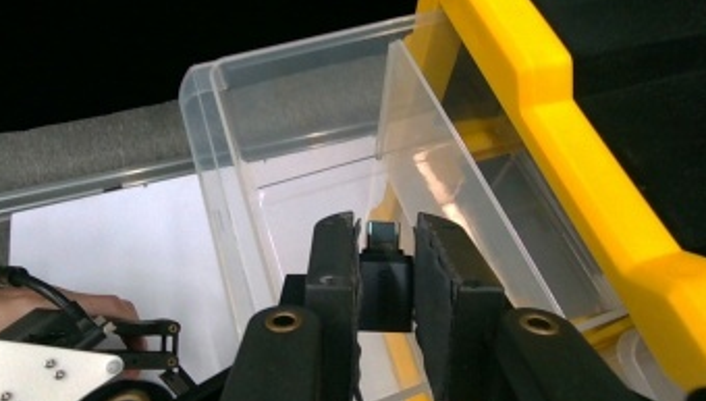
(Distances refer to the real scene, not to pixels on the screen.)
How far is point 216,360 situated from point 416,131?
0.978 ft

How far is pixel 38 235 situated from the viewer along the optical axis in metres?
0.428

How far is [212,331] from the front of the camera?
0.395 m

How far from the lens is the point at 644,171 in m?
0.121

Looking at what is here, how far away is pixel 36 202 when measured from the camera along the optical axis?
1.198 m

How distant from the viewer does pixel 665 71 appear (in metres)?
0.139

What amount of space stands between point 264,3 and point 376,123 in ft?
3.032

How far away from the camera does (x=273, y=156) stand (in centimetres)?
20.1

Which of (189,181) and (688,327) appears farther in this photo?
(189,181)

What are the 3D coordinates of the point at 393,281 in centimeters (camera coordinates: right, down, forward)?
(0.8, 1.7, 9.4)

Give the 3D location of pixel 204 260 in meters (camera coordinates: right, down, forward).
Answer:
(-0.143, 0.058, 0.428)

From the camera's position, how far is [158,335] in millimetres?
309

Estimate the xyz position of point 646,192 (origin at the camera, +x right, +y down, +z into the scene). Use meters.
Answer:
(0.075, -0.002, 0.118)

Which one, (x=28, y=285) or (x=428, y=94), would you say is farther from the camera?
(x=28, y=285)

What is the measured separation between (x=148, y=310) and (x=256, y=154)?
27.7 cm

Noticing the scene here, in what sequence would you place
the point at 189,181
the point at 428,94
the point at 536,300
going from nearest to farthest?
the point at 536,300
the point at 428,94
the point at 189,181

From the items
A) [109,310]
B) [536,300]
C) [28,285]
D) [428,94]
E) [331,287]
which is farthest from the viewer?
[109,310]

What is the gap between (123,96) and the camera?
46.21 inches

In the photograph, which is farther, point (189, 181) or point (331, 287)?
point (189, 181)

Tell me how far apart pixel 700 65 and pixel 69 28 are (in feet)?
3.625

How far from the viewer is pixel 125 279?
41.3cm

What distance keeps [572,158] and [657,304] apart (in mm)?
42
